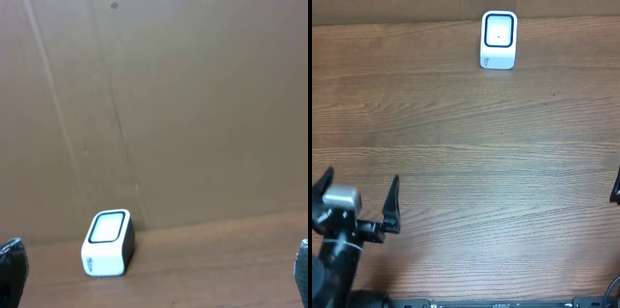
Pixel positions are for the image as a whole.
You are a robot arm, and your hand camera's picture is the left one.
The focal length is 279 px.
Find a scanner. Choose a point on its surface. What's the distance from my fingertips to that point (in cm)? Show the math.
Where the fingertips would meet: at (159, 254), depth ≈ 9.5 cm
Scanner: at (108, 244), depth ≈ 55.7 cm
Ahead = object depth - fingertip depth = 55.7 - 9.5 = 46.2 cm
Right of the fingertips ≈ -10.2 cm
Down from the fingertips ≈ 14.9 cm
Straight-line distance = sqrt(ahead^2 + right^2 + down^2) = sqrt(46.2^2 + (-10.2)^2 + 14.9^2) = 49.6 cm
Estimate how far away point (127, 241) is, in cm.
58.7
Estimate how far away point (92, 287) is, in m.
0.54
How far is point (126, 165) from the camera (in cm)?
67.2
